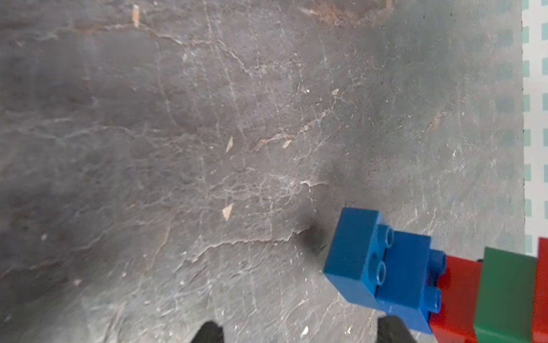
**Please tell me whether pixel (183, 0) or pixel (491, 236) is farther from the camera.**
pixel (491, 236)

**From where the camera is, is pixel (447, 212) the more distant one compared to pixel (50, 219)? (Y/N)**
Y

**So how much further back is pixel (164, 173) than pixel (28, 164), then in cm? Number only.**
2.8

